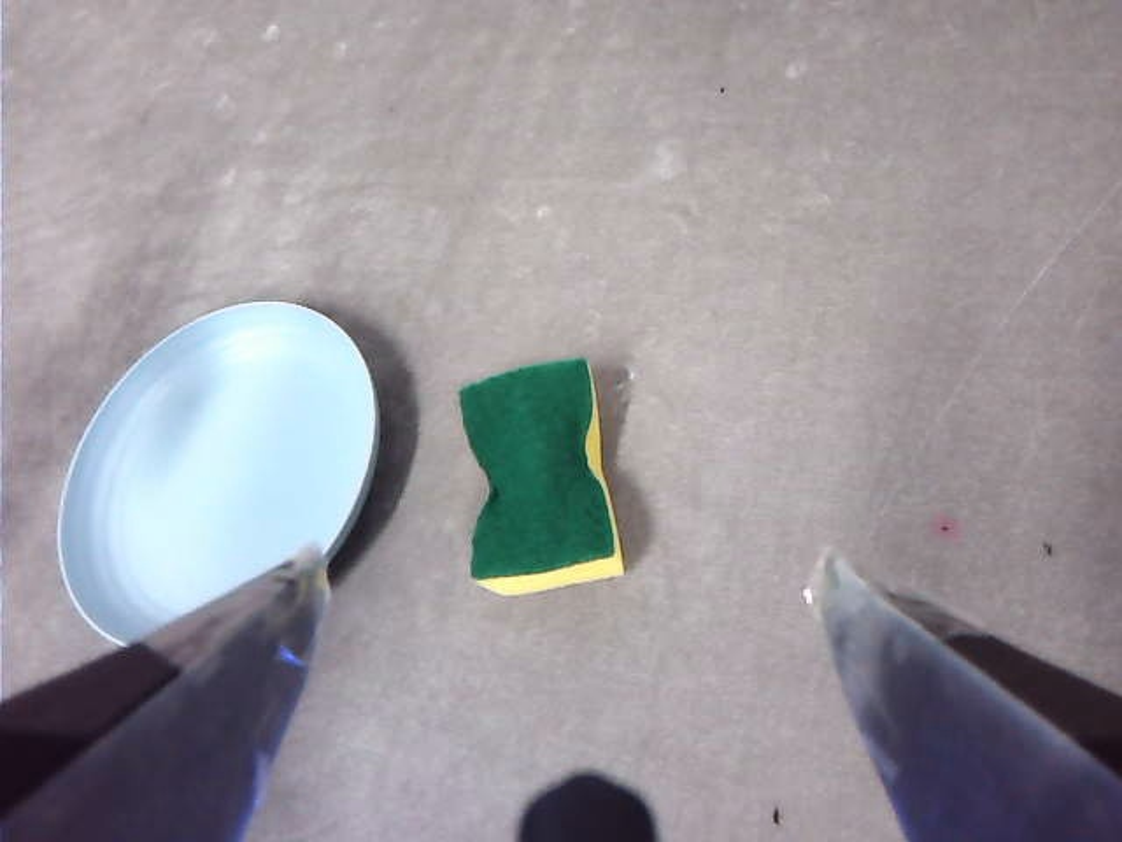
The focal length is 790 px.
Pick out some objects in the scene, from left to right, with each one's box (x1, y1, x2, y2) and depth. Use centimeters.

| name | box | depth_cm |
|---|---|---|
| light blue plate | [58, 302, 379, 642] | 45.5 |
| green yellow sponge | [459, 360, 624, 595] | 34.5 |

